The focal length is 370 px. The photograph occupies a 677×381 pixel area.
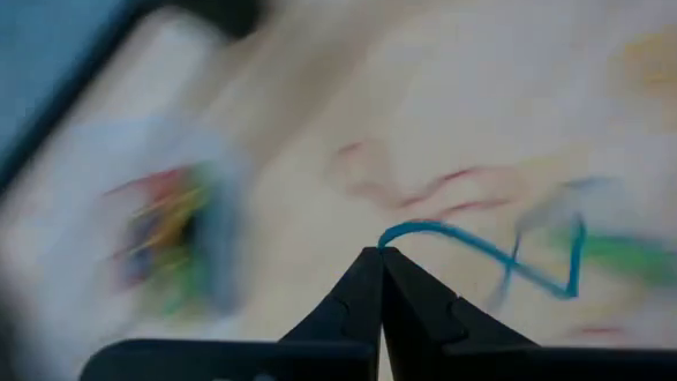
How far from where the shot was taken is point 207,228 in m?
0.335

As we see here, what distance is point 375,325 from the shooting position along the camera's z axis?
0.063 meters

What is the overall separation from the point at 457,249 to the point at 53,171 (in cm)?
42.7

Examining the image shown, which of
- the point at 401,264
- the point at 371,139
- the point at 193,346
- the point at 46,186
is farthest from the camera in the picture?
the point at 46,186

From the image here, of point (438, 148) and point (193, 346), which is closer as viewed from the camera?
point (193, 346)

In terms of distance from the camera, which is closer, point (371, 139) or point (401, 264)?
point (401, 264)

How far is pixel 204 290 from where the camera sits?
327mm

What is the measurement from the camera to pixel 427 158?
0.301m

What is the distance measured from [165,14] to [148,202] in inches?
8.12

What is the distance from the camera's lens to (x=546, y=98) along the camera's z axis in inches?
11.26

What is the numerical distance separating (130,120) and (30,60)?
0.165 m

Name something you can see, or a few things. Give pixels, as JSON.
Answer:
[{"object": "blue band", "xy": [503, 259]}]

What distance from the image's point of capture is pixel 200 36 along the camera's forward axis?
38.5 cm

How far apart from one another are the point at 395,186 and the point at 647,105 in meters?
0.187

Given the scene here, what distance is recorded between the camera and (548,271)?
264mm

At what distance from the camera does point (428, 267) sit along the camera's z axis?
28.6 centimetres

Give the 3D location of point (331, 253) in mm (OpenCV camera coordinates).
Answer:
(-6, 52, 307)

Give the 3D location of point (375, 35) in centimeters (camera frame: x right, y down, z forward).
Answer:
(3.2, -13.7, 33.3)
